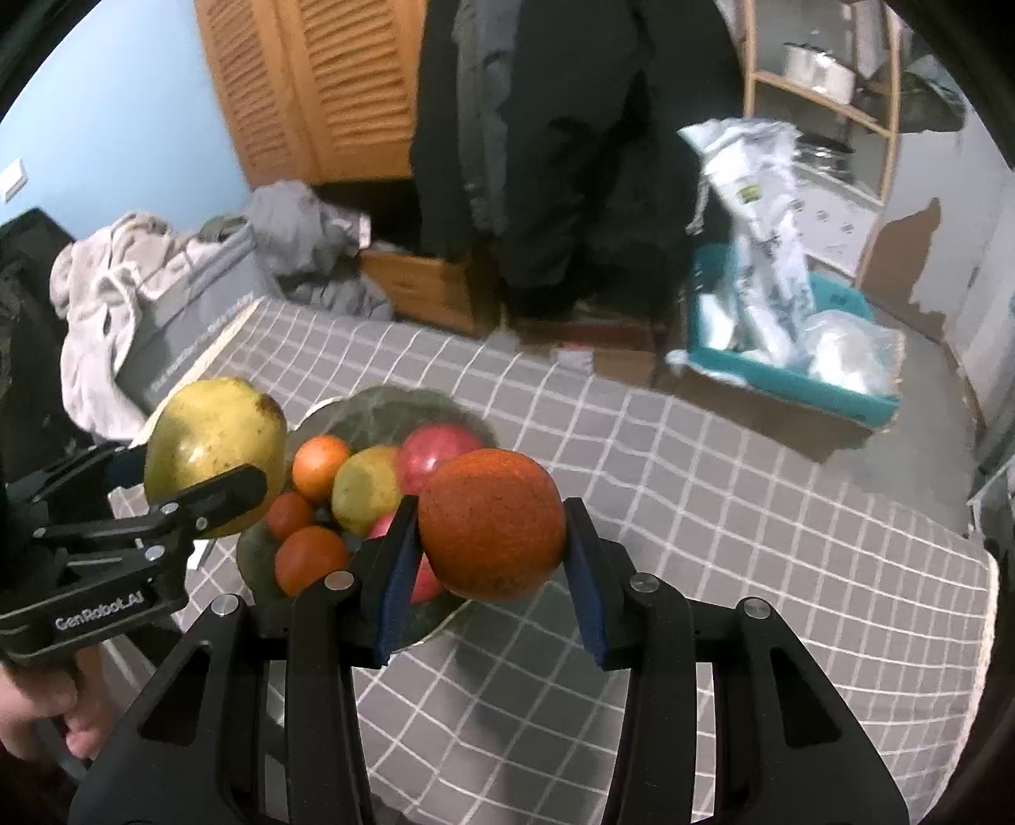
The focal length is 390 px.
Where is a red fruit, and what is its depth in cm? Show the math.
Position in the image: (431, 445)
Edge pixels: (397, 476), (464, 426)
Apparent size = sqrt((464 - 397)**2 + (476 - 426)**2) = 84 px
True size ~ 6.0 cm
Depth = focal length * true size / apparent size = 390 * 6.0 / 84 = 27.9 cm
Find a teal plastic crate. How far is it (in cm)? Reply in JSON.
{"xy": [710, 264], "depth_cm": 51.3}
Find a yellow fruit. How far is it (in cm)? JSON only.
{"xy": [216, 425], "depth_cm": 13.3}
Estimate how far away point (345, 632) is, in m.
0.065
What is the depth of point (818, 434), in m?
0.421
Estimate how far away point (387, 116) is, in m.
0.571
